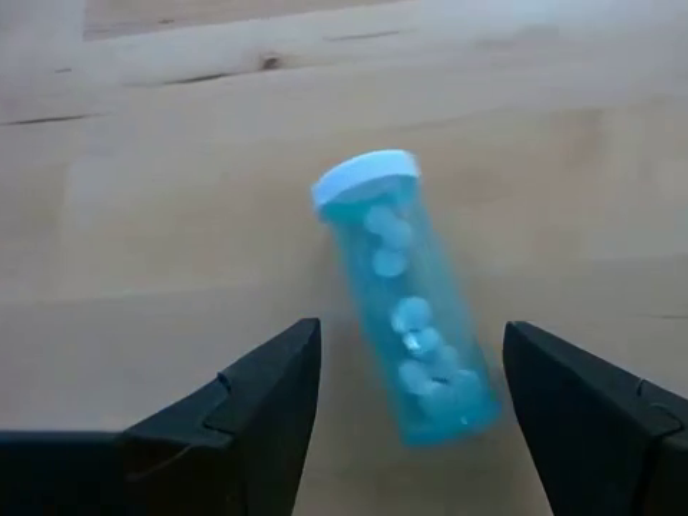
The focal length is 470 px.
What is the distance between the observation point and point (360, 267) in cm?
11.2

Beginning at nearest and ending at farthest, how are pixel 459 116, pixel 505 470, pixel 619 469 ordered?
pixel 619 469
pixel 505 470
pixel 459 116

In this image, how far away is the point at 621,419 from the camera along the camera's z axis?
0.204 ft

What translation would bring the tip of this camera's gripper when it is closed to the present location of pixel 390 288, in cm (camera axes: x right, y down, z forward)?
(-0.7, -1.3, 0.2)

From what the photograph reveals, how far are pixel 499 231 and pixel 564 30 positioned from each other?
0.06m

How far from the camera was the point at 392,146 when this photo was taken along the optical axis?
12.7 centimetres

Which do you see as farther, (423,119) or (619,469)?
(423,119)

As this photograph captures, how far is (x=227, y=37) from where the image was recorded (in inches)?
5.77

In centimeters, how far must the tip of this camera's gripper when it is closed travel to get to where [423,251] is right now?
2.2

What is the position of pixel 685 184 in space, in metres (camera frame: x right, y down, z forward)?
(0.086, -0.019, 0.110)

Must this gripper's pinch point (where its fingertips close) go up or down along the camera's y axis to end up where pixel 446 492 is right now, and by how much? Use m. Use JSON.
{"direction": "down", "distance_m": 0.033}

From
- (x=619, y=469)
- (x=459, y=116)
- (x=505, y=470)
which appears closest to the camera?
(x=619, y=469)

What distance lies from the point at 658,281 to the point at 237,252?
106 millimetres

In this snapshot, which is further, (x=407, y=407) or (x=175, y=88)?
(x=175, y=88)

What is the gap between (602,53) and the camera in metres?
0.12

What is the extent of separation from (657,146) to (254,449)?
119 millimetres

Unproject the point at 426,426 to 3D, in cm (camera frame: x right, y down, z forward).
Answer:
(1.9, 3.8, 10.3)

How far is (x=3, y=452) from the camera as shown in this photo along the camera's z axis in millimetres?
36

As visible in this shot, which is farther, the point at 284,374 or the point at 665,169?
the point at 665,169

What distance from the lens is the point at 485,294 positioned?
0.369ft

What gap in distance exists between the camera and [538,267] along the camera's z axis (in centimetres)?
11.2

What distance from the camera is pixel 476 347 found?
108 mm

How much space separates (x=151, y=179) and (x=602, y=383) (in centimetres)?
12.5

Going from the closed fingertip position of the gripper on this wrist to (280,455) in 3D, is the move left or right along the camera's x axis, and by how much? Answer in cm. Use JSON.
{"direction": "left", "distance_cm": 2.9}

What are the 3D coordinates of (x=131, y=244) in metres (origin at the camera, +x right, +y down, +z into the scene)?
(-0.059, -0.004, 0.133)

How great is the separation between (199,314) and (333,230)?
0.04 metres

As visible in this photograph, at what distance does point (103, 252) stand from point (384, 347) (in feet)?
0.27
